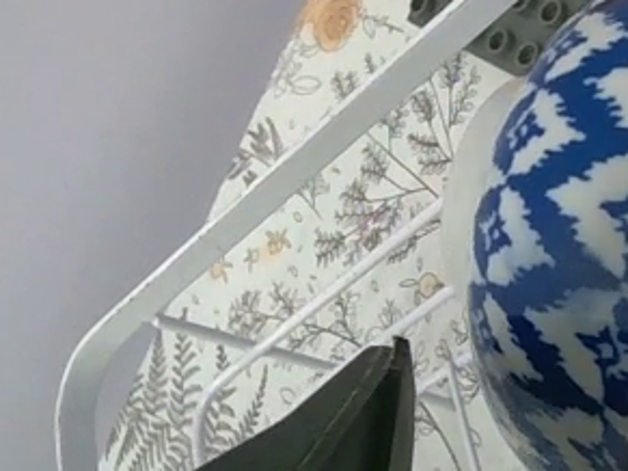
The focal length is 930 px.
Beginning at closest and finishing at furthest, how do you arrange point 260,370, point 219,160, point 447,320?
1. point 447,320
2. point 260,370
3. point 219,160

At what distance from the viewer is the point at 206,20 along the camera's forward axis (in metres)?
0.475

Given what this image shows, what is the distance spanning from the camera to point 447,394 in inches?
12.33

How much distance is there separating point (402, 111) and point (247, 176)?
0.099 metres

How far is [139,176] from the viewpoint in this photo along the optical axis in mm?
490

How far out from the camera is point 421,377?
325 mm

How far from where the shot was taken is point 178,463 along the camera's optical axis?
42.8 cm

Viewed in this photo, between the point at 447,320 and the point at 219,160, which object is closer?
the point at 447,320

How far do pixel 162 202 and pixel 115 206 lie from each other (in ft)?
0.075

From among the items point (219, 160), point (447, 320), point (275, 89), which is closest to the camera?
point (447, 320)

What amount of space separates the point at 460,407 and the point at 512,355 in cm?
15.2

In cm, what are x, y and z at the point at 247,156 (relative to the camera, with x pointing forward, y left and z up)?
(44.1, 2.8, 3.6)

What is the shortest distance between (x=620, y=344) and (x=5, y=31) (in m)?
0.377

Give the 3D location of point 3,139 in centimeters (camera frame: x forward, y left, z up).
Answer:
(45.3, 13.3, 4.3)

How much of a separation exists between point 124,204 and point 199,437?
0.436 feet

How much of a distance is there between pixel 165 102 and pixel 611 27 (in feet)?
1.235

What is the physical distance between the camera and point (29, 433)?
1.699 feet

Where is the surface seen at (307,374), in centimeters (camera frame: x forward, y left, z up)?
(37.4, 0.1, -5.5)

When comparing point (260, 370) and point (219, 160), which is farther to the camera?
point (219, 160)

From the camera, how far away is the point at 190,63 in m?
0.481

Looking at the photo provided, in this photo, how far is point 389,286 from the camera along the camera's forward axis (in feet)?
1.141

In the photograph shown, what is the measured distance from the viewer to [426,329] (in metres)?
0.328
